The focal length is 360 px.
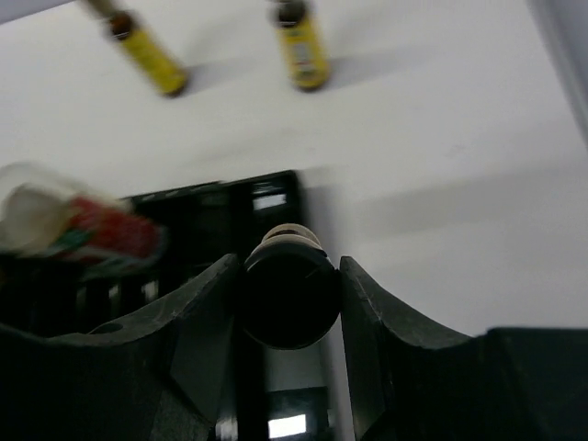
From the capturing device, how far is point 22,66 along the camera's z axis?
0.513 meters

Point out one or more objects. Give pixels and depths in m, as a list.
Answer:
- black lid [292,294]: 0.133 m

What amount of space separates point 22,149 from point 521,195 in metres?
0.603

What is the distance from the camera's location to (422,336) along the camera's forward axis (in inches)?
2.69

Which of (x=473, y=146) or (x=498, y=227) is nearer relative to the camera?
(x=498, y=227)

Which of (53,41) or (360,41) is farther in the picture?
(53,41)

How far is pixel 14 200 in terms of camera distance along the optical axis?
0.226 meters

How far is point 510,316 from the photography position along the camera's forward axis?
1.062 feet

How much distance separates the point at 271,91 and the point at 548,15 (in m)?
0.317

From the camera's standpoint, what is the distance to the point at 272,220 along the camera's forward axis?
387 mm

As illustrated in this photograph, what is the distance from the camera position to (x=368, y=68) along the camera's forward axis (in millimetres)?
410

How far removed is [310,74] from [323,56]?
0.076 feet

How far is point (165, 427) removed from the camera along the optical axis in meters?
0.077

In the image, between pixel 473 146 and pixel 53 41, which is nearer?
pixel 473 146

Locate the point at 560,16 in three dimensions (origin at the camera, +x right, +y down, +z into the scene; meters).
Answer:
(0.285, -0.223, 0.394)

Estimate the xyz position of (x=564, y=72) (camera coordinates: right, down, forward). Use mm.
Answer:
(273, -152, 371)

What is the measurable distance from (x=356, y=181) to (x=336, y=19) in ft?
0.681

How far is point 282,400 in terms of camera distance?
343 mm
